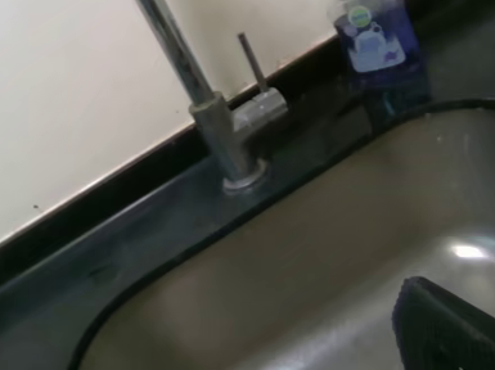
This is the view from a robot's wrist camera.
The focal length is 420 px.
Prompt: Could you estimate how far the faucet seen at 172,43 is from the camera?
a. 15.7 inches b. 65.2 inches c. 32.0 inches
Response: a. 15.7 inches

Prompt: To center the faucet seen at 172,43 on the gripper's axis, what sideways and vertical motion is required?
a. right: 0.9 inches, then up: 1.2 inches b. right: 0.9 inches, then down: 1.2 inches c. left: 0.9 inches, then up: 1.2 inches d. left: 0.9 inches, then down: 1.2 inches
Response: d. left: 0.9 inches, then down: 1.2 inches

